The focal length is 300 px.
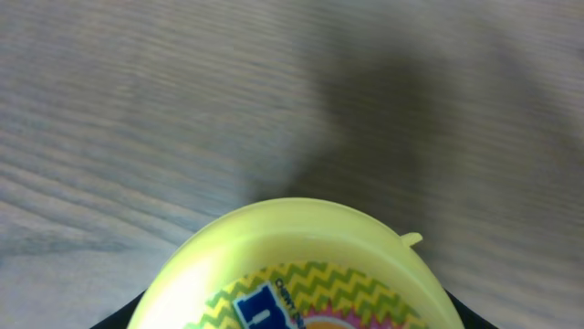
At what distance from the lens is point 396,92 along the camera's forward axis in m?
0.145

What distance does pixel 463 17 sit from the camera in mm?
152

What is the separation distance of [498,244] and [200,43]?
171 mm

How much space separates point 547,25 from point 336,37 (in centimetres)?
11.0

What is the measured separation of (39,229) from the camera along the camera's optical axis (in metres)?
0.133

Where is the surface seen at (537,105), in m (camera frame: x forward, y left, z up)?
(0.144, -0.120, 0.029)

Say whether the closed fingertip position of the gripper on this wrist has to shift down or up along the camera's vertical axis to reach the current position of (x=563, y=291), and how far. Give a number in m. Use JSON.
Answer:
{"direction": "down", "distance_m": 0.022}

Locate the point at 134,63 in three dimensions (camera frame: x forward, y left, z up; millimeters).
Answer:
(147, 80, 50)

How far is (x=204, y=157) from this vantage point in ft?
0.455

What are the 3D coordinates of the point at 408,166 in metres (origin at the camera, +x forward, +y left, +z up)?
(0.139, -0.053, -0.001)

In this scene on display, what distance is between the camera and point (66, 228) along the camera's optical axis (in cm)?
13.3

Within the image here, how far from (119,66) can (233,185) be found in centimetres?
8.4

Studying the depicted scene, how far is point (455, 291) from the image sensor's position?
0.129 metres

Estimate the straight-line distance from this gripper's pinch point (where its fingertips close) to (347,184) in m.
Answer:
0.055

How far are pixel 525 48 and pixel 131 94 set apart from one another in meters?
0.199

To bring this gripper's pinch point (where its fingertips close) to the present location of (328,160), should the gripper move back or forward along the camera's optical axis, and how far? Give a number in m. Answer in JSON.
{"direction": "forward", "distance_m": 0.044}

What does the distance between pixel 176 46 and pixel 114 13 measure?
0.038 m

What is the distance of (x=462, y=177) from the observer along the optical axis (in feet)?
0.453

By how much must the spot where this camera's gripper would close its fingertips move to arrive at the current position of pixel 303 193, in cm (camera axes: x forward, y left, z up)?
(4.1, -0.5, 2.1)

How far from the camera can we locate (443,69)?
0.483ft

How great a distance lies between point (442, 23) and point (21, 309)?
0.780 ft

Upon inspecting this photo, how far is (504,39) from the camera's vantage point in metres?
0.150

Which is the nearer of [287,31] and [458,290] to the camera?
[458,290]
